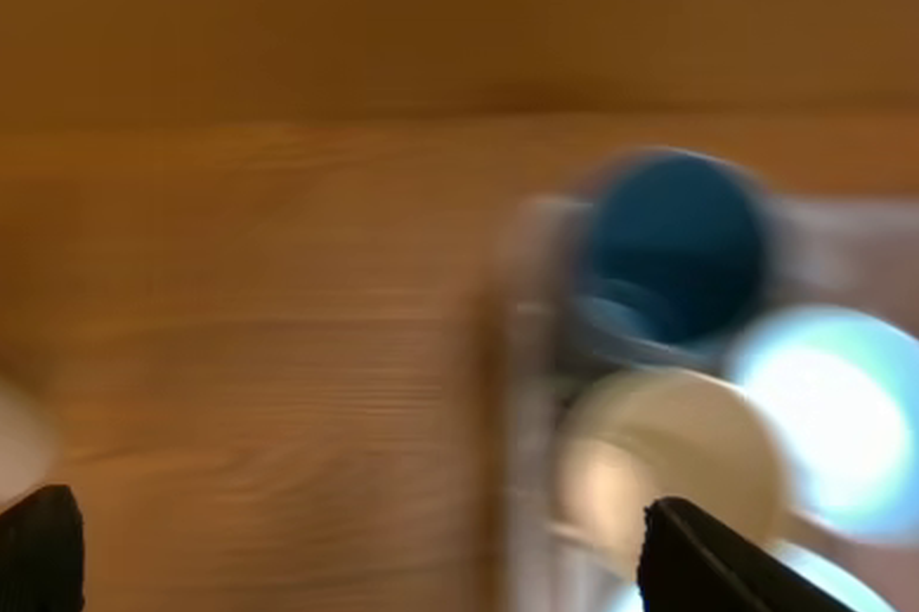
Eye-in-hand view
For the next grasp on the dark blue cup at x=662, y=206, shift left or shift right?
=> right
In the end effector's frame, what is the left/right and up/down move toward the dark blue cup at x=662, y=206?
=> right by 5.1 inches, down by 2.3 inches
